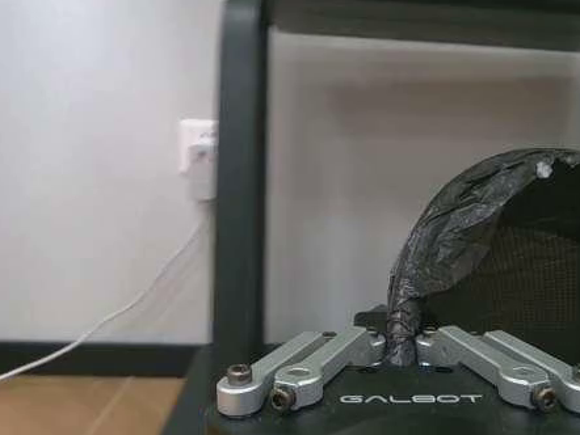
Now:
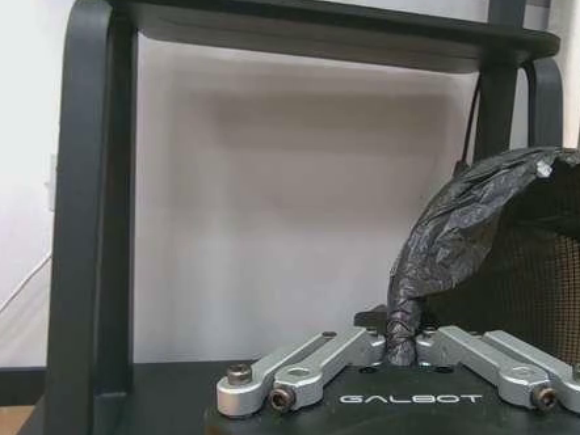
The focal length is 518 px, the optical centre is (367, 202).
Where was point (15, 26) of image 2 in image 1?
[158, 28]
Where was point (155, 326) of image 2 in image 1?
[282, 308]
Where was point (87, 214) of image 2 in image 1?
[242, 200]
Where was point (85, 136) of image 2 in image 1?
[240, 127]
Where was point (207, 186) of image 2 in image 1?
[331, 174]
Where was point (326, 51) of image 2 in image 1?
[453, 35]
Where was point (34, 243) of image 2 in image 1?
[176, 228]
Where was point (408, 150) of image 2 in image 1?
[530, 133]
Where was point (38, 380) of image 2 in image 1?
[180, 355]
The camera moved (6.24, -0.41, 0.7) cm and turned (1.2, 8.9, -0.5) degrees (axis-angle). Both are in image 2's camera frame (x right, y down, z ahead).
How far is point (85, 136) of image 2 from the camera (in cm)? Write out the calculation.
Match in image 1: (240, 127)
Lens distortion: small
With the camera's turn undone = (240, 127) rotated by (-1.2, -8.9, 0.5) degrees = (152, 133)
Shift in x = 152 - 85 = 67 px
Pixels from centre = 152 - 367 = -215 px
Depth = (focal length · move right - pixels from centre · move ahead) / shift = (518 · 6.24 - (-215) · 0.7) / 67 = (3232.32 - (-150.5)) / 67 = 3382.82 / 67 = 50.5 cm
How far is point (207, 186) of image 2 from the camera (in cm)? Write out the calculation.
Match in image 1: (331, 174)
Lens distortion: small
With the camera's turn undone = (331, 174) rotated by (-1.2, -8.9, 0.5) degrees = (249, 184)
Shift in x = 249 - 207 = 42 px
Pixels from centre = 249 - 367 = -118 px
Depth = (focal length · move right - pixels from centre · move ahead) / shift = (518 · 6.24 - (-118) · 0.7) / 42 = (3232.32 - (-82.6)) / 42 = 3314.92 / 42 = 78.9 cm
